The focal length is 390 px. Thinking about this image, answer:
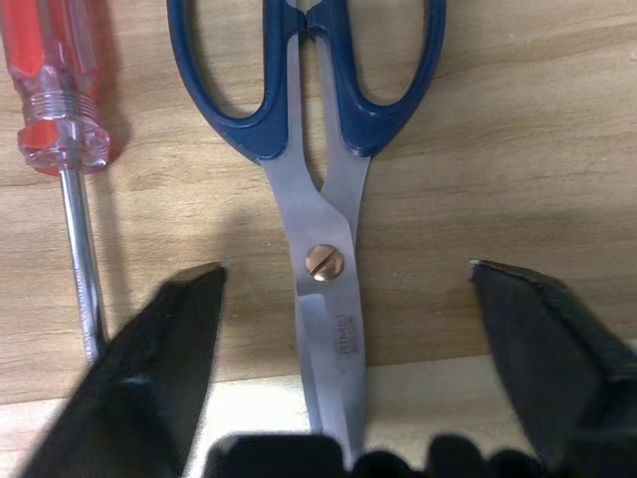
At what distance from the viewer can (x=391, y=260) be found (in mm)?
111

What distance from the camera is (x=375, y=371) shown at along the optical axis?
0.109 meters

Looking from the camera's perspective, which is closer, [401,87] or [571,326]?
[571,326]

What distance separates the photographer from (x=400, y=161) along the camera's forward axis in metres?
0.114

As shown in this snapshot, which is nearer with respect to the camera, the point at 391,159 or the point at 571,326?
the point at 571,326

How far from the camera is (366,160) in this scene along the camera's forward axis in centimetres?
11.1

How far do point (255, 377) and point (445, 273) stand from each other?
61 mm

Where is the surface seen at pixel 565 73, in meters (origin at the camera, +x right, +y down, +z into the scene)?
(0.073, -0.049, 0.114)

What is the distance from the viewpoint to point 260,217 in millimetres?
115

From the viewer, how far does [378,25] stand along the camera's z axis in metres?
0.119

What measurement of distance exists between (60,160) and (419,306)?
10.9cm

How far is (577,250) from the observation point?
0.357 ft

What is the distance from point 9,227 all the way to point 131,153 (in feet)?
0.144

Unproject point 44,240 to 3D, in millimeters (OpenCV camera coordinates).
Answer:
(-83, 0, 117)

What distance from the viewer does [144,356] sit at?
0.064 meters

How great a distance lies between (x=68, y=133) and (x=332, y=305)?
87mm

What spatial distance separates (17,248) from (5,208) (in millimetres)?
13

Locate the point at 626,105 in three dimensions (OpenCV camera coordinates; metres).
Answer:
(0.089, -0.039, 0.112)

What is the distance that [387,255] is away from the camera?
11.1cm

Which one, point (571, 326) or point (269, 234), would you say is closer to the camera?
point (571, 326)

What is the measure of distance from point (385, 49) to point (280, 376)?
0.333 feet
